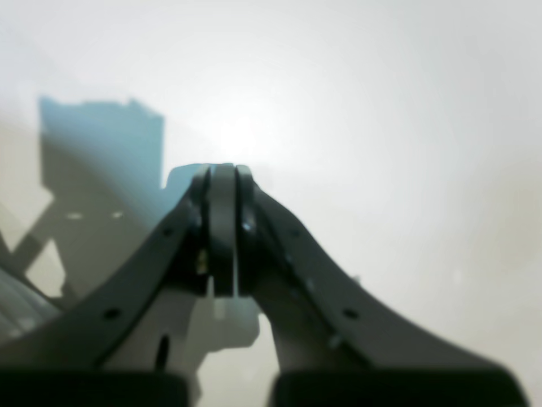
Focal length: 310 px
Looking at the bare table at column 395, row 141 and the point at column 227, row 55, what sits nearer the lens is the point at column 227, row 55.
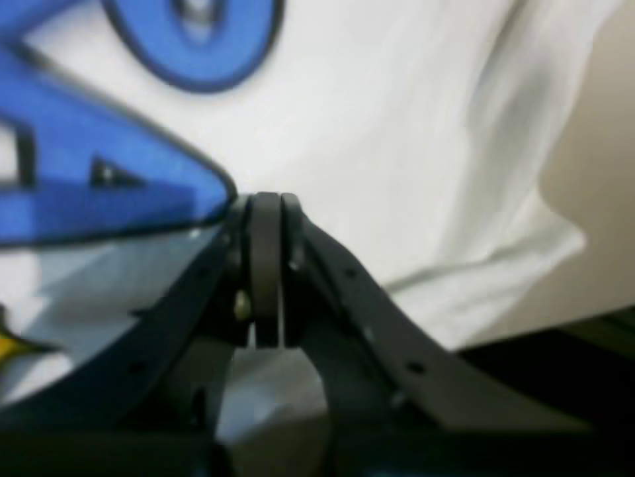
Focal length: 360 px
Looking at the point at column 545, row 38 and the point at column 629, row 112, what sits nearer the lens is the point at column 545, row 38.
